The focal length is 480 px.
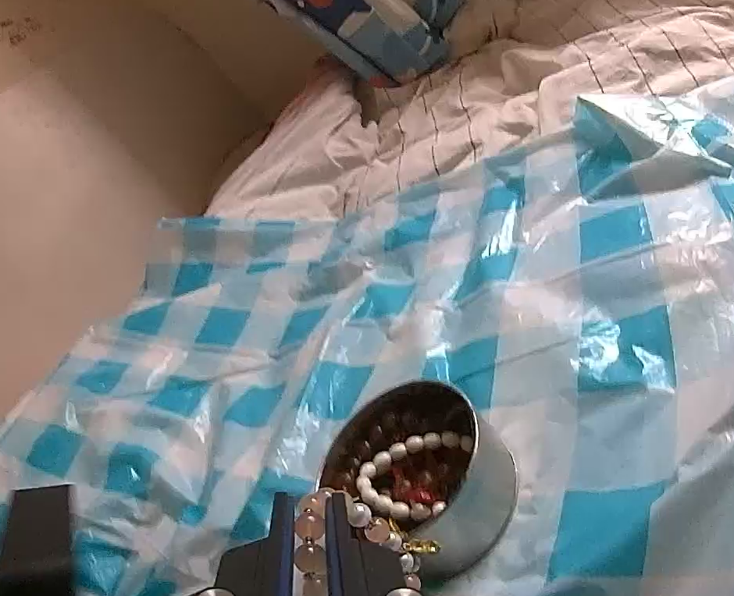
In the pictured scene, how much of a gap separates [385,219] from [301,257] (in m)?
0.125

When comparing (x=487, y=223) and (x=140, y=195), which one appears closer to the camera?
(x=487, y=223)

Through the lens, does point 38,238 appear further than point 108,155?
No

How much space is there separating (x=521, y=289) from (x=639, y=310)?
9.6 cm

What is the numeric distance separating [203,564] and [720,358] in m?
0.357

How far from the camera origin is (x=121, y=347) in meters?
0.538

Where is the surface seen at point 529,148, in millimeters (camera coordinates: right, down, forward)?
(173, -163, 474)

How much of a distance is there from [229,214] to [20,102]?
0.615 metres

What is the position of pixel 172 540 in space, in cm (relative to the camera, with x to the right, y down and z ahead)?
(-15.6, 19.2, 32.9)

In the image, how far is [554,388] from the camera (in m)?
0.248

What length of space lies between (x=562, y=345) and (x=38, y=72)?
114.8cm

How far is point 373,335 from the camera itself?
40.5 centimetres

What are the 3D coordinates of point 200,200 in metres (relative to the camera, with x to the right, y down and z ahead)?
(-0.368, -0.233, 1.034)

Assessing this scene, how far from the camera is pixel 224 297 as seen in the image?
585mm

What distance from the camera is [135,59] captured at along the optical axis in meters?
1.016

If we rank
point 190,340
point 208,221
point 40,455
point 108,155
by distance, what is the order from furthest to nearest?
point 108,155, point 208,221, point 190,340, point 40,455

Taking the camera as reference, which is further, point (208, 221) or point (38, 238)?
point (38, 238)

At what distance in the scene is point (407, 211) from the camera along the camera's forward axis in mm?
548

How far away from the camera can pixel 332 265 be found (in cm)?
54.4

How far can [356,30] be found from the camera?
807mm

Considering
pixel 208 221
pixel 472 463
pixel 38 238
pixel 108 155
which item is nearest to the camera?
pixel 472 463

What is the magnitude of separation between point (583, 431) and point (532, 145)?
34.9 centimetres

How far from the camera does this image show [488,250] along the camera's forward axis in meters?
0.399
